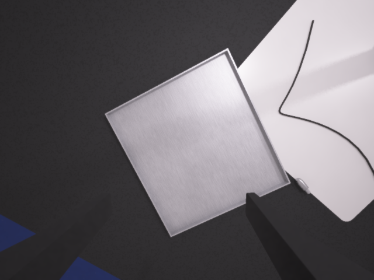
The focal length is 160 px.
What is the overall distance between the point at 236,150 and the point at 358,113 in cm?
27.0

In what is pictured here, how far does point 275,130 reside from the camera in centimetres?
36.2

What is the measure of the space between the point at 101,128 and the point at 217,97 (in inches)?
10.71

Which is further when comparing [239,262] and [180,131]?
[239,262]

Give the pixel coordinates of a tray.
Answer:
(198, 144)

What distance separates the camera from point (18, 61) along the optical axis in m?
0.37

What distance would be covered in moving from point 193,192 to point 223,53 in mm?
313

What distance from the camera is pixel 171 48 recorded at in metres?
0.35

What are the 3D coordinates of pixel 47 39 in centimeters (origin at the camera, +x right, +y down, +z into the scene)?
(-30.8, -22.3, 36.3)

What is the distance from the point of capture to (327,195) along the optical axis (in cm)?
37.1

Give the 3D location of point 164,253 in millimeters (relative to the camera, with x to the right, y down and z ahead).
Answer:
(-56, 277, 400)

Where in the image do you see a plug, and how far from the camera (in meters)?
(303, 184), 0.357 meters

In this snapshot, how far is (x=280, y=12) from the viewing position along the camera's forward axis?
1.114 ft

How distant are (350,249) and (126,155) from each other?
0.56m

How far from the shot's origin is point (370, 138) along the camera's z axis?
0.36m

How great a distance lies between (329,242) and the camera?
0.38m

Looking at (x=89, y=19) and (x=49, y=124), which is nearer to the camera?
(x=89, y=19)

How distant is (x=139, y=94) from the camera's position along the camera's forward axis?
36.6cm
